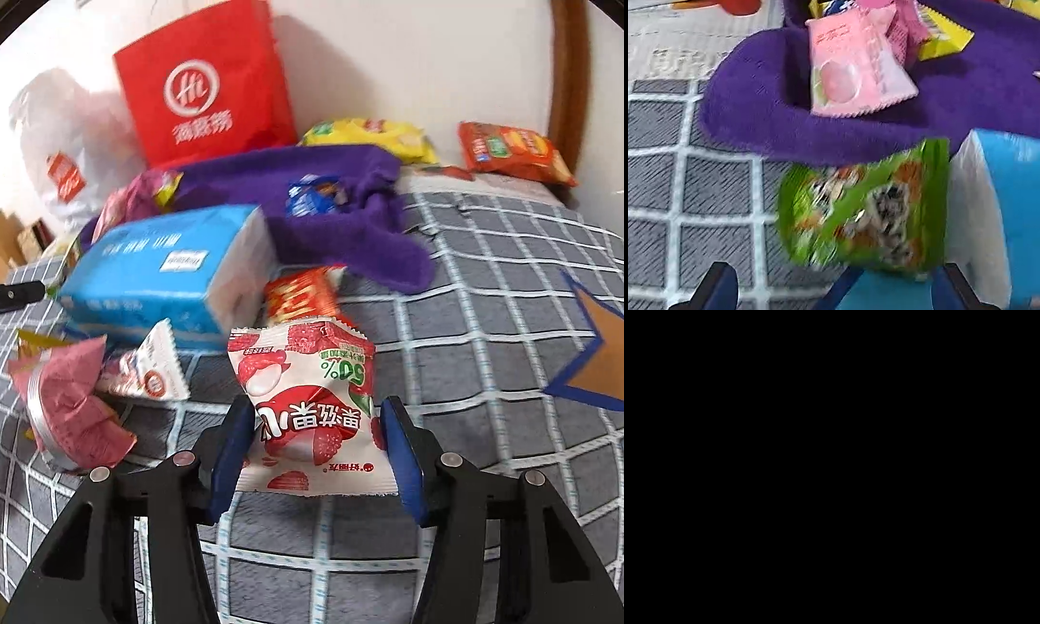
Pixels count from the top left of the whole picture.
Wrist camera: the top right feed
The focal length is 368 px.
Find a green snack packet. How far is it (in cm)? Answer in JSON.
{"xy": [865, 213], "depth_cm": 14.2}
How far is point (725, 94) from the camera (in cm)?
17.9
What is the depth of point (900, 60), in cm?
20.0
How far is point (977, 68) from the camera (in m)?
0.291
